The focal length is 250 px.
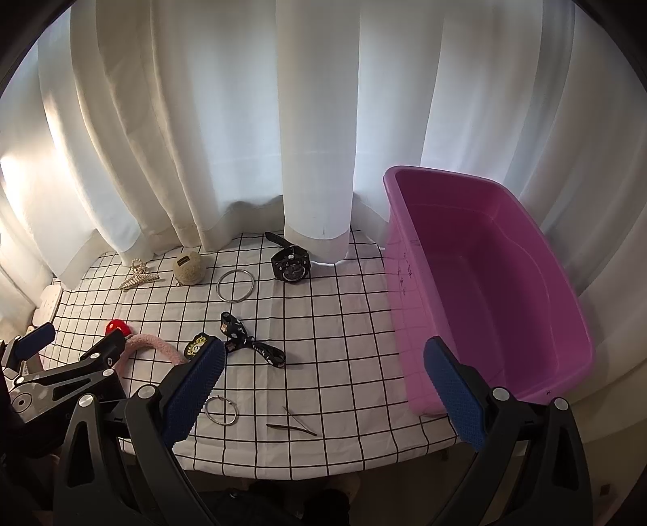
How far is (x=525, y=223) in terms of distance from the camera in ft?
1.008

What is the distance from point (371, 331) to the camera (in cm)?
38.9

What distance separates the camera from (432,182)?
354mm

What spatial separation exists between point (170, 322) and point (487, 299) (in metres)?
0.599

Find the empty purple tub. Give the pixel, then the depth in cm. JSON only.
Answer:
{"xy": [485, 291], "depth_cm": 41.7}

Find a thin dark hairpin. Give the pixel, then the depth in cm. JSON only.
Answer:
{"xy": [293, 423], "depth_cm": 30.0}

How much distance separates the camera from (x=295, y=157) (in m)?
0.297

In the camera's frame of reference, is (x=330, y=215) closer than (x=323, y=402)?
No

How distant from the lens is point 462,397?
0.070 meters

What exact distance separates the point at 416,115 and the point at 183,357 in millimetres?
509

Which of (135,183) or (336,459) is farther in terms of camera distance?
(135,183)

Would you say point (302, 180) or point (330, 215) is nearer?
point (302, 180)

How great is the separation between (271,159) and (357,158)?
5.76 inches

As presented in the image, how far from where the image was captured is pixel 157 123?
0.866 feet

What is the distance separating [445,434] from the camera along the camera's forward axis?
280 mm

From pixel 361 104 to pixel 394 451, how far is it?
1.641 ft

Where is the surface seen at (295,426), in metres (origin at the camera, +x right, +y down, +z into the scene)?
(-0.039, 0.206, 0.298)

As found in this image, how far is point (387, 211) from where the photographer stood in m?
0.425

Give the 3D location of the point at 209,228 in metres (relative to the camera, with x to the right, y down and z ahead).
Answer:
(-0.214, -0.090, 0.427)
